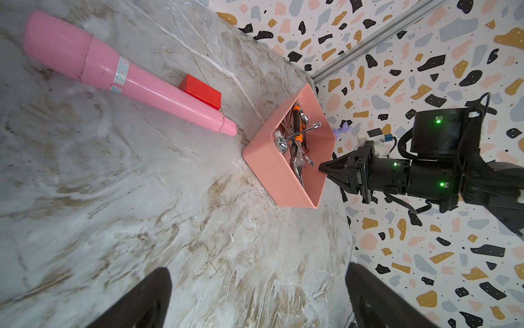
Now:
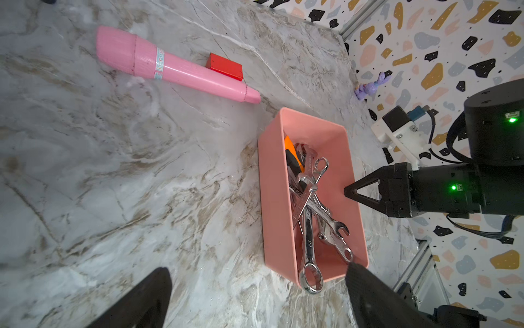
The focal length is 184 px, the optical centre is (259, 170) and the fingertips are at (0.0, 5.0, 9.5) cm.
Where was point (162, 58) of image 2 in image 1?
[125, 70]
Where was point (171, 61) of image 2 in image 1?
[137, 75]
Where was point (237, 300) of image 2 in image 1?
out of view
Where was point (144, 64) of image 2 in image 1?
[97, 73]
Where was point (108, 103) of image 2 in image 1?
[30, 111]
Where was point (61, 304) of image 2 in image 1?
out of view
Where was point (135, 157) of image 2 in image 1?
[62, 190]
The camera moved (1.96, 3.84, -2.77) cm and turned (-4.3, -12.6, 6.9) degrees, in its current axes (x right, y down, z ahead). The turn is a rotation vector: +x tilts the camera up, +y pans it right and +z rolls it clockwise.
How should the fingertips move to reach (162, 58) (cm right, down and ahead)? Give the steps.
Match in image 1: (125, 70)
Lens distortion: small, but non-square pixels can throw off triangulation
Estimated depth: about 23.8 cm
Right of the camera: about -12.5 cm
Down from the camera: about -13.6 cm
Offset = (right, down, depth) - fingertips = (-12.5, -13.6, 23.8) - (0.0, 5.0, 9.5) = (-12.5, -18.6, 14.3) cm
Would the fingertips close on that exact spot? no
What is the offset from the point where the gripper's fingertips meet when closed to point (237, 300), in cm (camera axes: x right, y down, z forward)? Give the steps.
Match in image 1: out of view, so can't triangulate
Estimated depth: about 26.0 cm
Right of the camera: about -3.1 cm
Down from the camera: about 17.1 cm
Offset = (right, down, depth) - fingertips = (-3.1, 17.1, 26.0) - (0.0, 5.0, 9.5) = (-3.1, 12.1, 16.5) cm
Would the fingertips close on that exact spot? no
